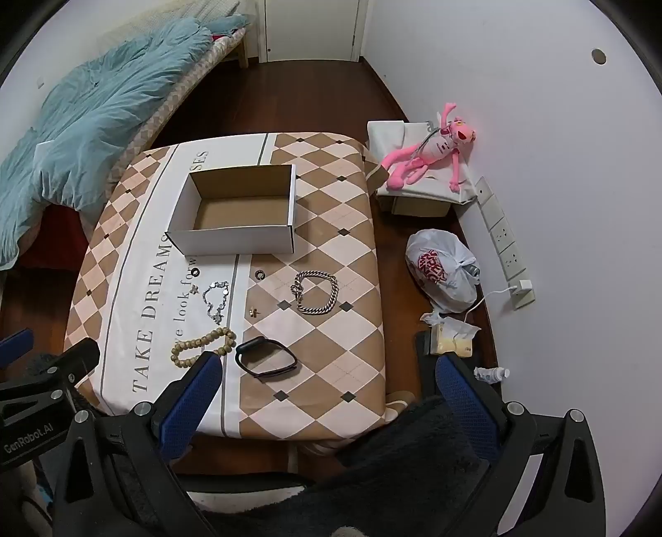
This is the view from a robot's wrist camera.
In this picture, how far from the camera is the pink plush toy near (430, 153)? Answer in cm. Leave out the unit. 80.7
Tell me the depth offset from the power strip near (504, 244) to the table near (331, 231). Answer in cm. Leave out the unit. -25.0
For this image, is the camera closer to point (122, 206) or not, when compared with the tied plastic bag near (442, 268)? yes
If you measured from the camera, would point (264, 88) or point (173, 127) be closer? point (173, 127)
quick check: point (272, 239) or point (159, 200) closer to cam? point (272, 239)
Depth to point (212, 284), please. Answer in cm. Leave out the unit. 33.8
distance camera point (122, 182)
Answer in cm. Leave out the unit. 42.3
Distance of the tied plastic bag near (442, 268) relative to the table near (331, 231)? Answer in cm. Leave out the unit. 43.0
